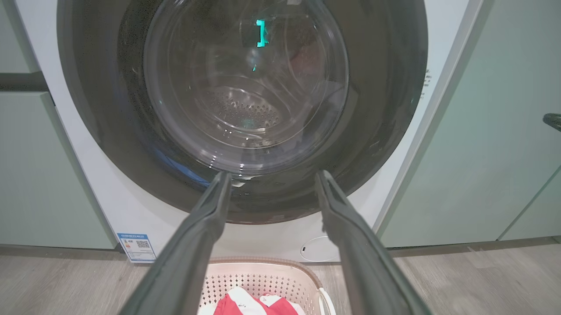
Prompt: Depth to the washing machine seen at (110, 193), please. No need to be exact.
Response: That's 417 millimeters.

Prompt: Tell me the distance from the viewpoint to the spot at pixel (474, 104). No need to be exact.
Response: The depth is 370 millimeters.

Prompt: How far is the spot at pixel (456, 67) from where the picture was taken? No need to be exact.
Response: Around 334 millimeters.

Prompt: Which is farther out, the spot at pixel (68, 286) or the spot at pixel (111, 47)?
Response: The more distant is the spot at pixel (68, 286).

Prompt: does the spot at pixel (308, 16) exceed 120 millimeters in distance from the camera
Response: Yes

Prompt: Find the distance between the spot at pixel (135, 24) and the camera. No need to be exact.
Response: That's 272 millimeters.

